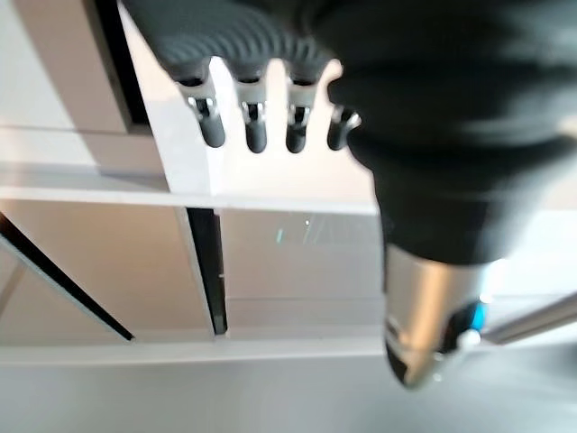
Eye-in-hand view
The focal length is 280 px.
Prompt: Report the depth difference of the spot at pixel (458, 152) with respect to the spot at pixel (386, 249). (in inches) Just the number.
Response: -1.0

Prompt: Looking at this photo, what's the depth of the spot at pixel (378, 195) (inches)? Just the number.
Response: 3.0

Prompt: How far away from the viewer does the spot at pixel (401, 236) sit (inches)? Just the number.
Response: 2.9

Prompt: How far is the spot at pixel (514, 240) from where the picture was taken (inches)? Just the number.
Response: 2.6

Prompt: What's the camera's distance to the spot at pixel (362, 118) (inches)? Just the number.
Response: 2.6

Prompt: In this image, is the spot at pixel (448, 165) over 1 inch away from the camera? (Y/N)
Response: Y

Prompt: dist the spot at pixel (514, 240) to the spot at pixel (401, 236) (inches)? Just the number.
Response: 1.0

